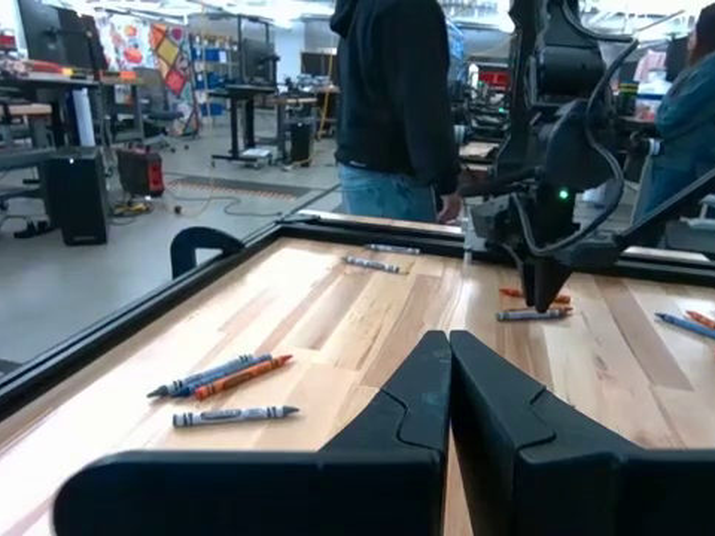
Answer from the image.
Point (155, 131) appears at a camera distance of 5.18 m.
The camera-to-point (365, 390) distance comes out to 0.42 m.
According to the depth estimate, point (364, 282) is 0.65 m from the camera.
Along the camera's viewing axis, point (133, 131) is 5.10 m out.
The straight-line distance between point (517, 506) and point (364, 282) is 0.59 m.
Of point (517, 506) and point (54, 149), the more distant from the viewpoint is point (54, 149).
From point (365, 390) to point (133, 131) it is 5.39 m.
